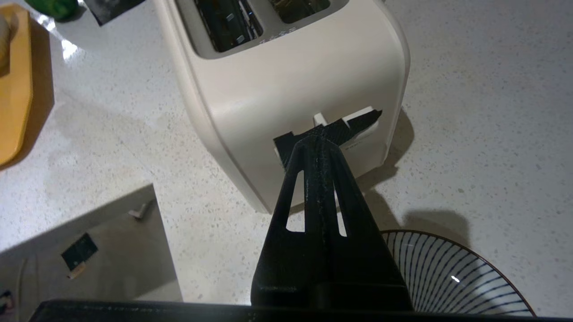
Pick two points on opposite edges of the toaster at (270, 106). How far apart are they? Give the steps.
Physical size ≈ 13.0 cm
Edges: (186, 106), (400, 106)
Size in the image = 400 - 186 = 214 px
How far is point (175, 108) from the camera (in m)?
0.356
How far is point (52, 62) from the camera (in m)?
0.415
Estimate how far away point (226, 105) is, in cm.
14.8
